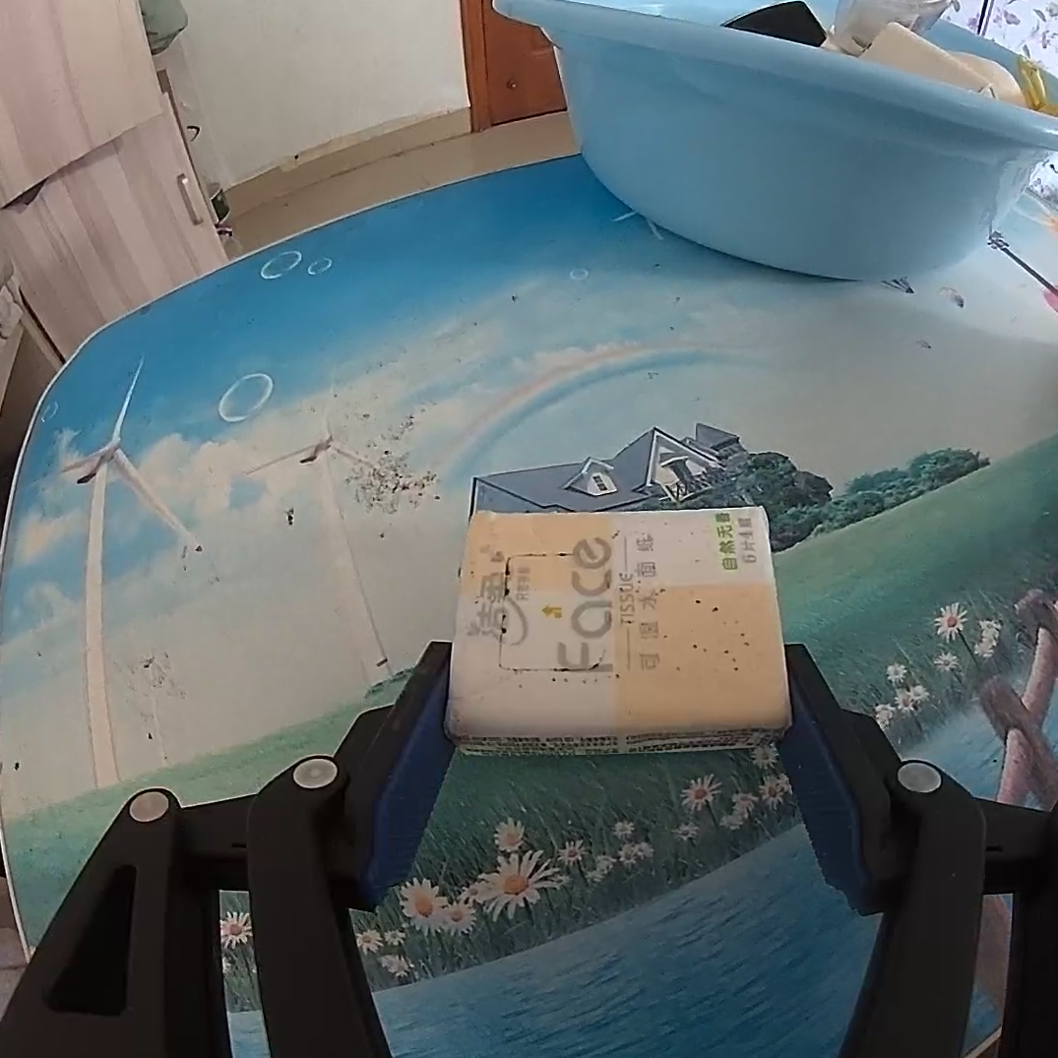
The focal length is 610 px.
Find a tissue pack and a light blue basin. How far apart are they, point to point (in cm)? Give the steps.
Tissue pack: pixel (619, 628), depth ~ 10.8 cm
Light blue basin: pixel (756, 173), depth ~ 16.1 cm
Offset in the image plane ~ 12.9 cm
Depth offset = 16.1 - 10.8 = 5.3 cm
Straight-line distance = sqrt(offset in the image plane**2 + depth offset**2) = sqrt(12.9**2 + 5.3**2) = 13.9 cm
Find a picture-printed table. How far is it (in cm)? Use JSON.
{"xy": [313, 451], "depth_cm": 16.1}
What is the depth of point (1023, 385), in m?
0.184
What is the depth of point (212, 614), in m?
0.131
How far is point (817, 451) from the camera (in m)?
0.163
